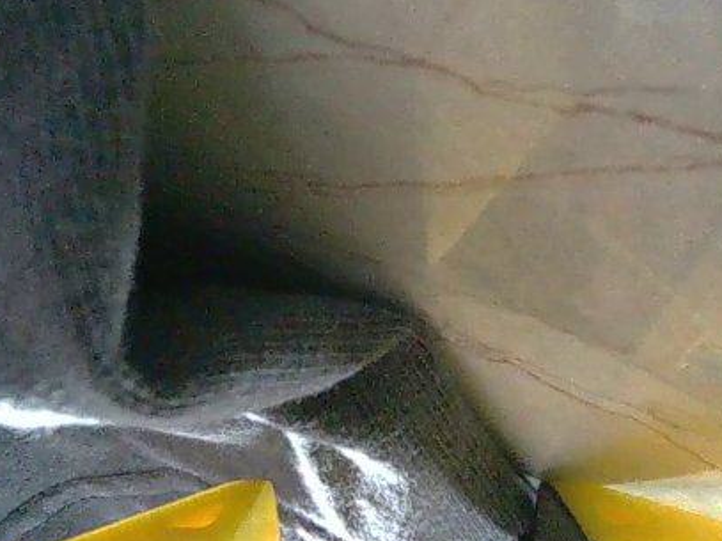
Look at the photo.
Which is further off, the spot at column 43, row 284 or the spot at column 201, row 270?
The spot at column 201, row 270.
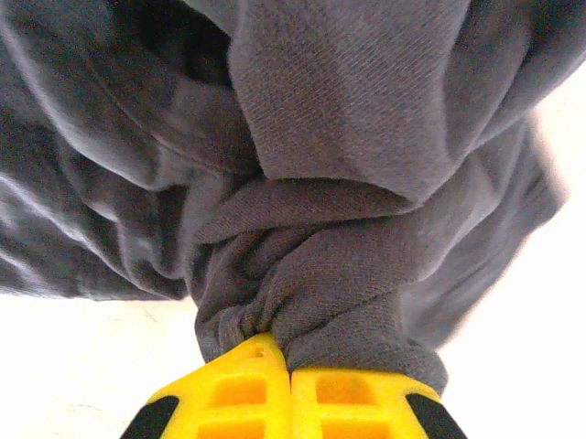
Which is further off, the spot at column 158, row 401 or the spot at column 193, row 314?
The spot at column 193, row 314.
